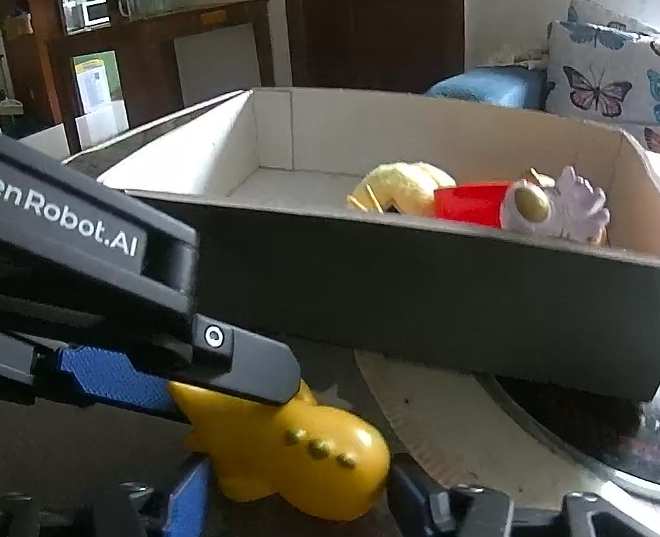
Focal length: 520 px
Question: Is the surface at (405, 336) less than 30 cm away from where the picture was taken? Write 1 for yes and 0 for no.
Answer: 1

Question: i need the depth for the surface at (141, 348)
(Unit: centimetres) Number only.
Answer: 11.5

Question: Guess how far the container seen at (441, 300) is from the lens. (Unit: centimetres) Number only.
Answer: 20.6

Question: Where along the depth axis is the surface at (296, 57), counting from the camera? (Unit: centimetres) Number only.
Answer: 238.3

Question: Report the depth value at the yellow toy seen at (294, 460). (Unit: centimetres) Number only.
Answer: 14.1

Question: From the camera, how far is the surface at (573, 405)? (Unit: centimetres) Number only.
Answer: 20.5

